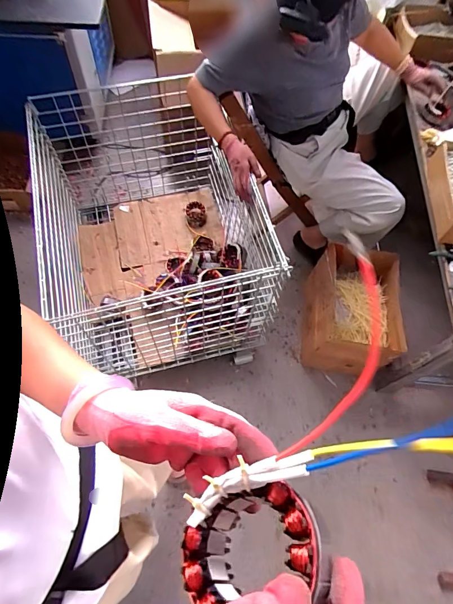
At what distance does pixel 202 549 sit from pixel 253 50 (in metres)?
1.119

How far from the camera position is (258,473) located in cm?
22.2

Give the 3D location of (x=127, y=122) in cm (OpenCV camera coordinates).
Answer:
(-35.6, -64.2, 131.8)

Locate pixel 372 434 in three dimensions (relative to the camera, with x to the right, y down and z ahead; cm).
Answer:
(51.3, 46.4, 129.2)

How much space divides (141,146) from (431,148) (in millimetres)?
1010

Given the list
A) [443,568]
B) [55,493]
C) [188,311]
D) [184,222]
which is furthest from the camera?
[184,222]

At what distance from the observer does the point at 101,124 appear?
1.322 m

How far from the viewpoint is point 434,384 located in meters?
1.288

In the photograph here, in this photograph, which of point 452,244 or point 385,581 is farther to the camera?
point 385,581

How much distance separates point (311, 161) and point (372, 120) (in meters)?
0.424

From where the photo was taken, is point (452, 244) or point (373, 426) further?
point (373, 426)

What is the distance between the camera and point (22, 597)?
0.927 feet

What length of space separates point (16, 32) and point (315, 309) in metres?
1.331

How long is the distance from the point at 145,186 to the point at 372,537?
1551 millimetres

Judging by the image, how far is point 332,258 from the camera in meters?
1.342

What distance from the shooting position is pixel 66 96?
1184 millimetres

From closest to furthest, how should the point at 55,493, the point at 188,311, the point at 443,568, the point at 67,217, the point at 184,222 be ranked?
the point at 55,493 < the point at 188,311 < the point at 443,568 < the point at 67,217 < the point at 184,222

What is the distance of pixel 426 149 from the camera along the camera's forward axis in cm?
117.3

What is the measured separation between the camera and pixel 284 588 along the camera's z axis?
18.2 cm

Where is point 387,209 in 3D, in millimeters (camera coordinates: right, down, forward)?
(545, -313, 1242)

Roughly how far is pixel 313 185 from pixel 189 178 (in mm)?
592

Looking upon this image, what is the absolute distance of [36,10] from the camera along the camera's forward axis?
3.672 ft
